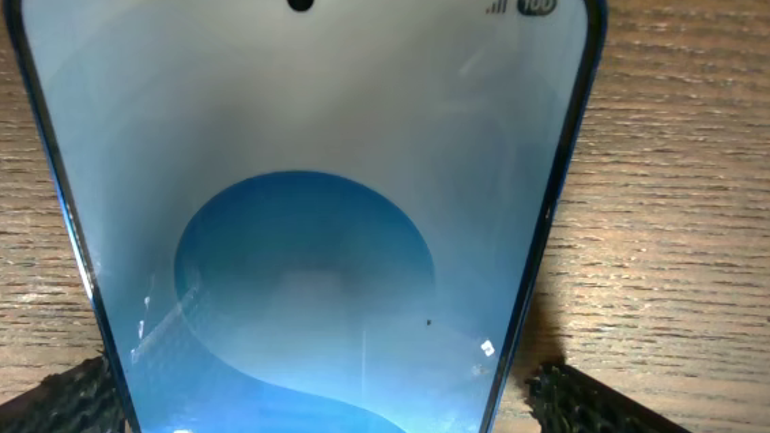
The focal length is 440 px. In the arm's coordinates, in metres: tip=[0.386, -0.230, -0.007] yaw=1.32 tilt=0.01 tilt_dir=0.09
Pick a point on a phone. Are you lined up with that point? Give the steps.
Phone: at (299, 187)
Where the gripper would land: (336, 384)
Gap right in the picture: about -0.005 m
Gap up in the picture: about 0.048 m
Picture right, in the arm's axes = (cos(yaw), sin(yaw)) = (cos(1.32), sin(1.32)) = (0.248, 0.969)
Picture up, in the arm's axes = (-sin(yaw), cos(yaw)) = (-0.969, 0.248)
Move = gap right * picture right + gap up * picture up = -0.005 * (0.248, 0.969) + 0.048 * (-0.969, 0.248) = (-0.048, 0.007) m
New position = tip + move = (0.386, -0.230) + (-0.048, 0.007) = (0.338, -0.223) m
Distance to move = sqrt((-0.048)^2 + 0.007^2) = 0.049 m
Lined up (within 0.02 m)? 0.049 >= 0.02, so no
